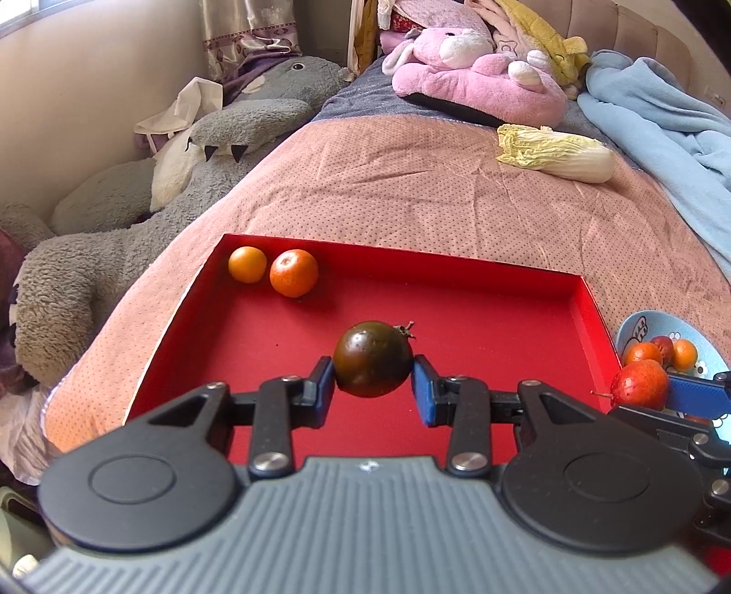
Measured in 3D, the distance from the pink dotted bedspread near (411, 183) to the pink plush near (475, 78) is 32.9 cm.
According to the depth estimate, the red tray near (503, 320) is 27.5 cm from the camera.
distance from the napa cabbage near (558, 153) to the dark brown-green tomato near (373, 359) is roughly 49.0 cm
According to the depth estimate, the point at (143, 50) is 81.8 cm from the camera.
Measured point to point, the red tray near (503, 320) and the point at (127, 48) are 137.8 cm apart.
